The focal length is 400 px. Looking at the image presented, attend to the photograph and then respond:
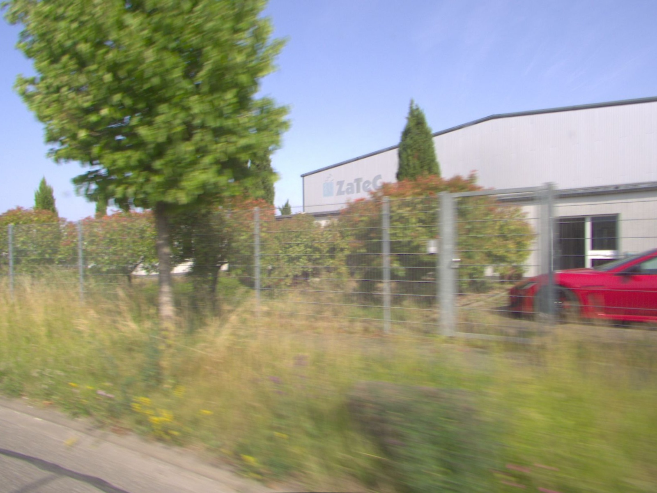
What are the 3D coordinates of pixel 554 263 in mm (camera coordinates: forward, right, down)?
(5240, 2871, 217)

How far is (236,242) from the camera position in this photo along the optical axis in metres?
7.85

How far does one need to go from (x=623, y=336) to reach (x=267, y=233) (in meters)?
6.38

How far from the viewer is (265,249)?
8.65 m

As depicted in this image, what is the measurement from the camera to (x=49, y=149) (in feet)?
12.5

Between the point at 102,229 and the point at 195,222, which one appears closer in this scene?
the point at 195,222

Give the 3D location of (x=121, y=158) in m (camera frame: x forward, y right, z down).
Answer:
(3.70, -1.92, -0.78)

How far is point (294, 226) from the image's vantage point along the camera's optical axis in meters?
16.4

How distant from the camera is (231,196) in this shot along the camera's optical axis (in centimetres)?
428

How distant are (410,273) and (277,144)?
16.4 ft

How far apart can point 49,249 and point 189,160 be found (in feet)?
31.6

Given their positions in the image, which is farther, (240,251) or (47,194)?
(47,194)

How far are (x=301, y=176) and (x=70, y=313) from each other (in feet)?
104

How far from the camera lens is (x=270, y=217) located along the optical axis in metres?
8.75

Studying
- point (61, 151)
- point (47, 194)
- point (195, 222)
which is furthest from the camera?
point (47, 194)

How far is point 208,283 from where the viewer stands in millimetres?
8263

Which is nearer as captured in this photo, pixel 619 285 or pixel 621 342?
pixel 621 342

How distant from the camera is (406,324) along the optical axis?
679cm

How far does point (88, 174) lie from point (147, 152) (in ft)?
2.97

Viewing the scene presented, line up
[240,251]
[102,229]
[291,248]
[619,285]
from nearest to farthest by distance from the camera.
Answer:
[619,285], [240,251], [102,229], [291,248]

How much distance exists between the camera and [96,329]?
5.66 meters

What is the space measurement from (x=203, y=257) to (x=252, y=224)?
116cm

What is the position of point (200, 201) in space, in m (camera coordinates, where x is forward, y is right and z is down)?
(4.19, -1.35, -0.46)
